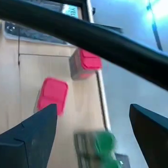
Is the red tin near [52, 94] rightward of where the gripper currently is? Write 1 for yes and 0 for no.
0
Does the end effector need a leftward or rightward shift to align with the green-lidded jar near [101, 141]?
To grasp the green-lidded jar near [101, 141], the jaws have to slide right.
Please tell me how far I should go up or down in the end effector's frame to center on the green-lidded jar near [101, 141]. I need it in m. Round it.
Seen from the wrist camera, the green-lidded jar near [101, 141] sits off the gripper axis vertically, at 0.13 meters down.
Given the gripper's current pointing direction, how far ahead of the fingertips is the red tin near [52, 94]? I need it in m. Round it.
Measured along the approach axis, the fingertips are short of the red tin near [52, 94] by 0.15 meters.
